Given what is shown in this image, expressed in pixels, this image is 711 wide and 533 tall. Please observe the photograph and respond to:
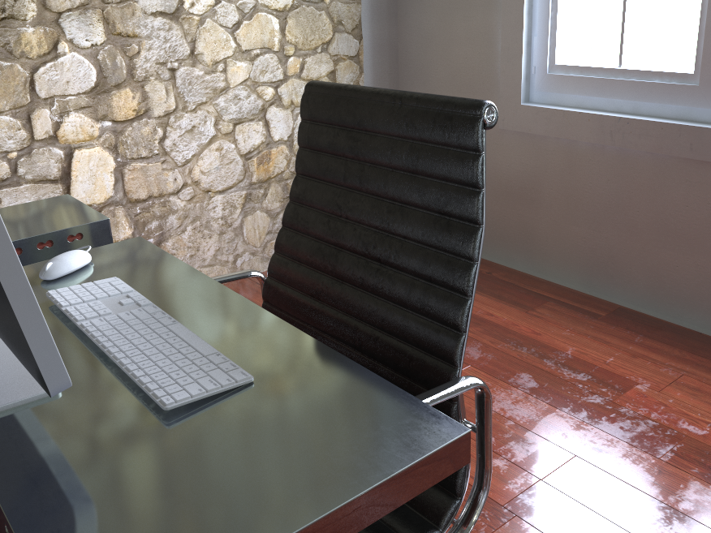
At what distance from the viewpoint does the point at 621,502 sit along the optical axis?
68.4 inches

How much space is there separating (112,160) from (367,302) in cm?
173

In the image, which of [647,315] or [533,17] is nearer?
[647,315]

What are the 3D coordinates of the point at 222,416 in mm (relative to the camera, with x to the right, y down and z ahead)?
(-150, 169, 819)

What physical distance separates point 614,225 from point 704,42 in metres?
0.71

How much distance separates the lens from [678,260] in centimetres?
254

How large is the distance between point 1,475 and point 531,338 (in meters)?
2.00

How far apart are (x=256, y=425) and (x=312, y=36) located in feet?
8.08

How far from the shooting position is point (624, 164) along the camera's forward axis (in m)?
2.60

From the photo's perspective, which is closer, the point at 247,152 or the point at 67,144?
the point at 67,144

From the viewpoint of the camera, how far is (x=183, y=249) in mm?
2866

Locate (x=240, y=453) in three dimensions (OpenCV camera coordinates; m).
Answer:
(-0.12, 0.19, 0.75)

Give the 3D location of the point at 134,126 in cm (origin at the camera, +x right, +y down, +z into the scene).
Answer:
(-81, -52, 260)

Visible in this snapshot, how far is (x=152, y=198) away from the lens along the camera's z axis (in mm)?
2736

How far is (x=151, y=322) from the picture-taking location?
1.02m

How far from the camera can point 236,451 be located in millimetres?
758

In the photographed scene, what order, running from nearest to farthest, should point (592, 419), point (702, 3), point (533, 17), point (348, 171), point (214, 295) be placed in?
1. point (214, 295)
2. point (348, 171)
3. point (592, 419)
4. point (702, 3)
5. point (533, 17)

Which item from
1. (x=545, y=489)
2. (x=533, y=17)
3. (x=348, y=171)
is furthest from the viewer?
(x=533, y=17)

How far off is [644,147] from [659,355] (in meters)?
0.72

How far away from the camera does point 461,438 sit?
0.77 metres

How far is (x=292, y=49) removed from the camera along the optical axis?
2939mm

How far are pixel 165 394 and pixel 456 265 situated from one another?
45cm
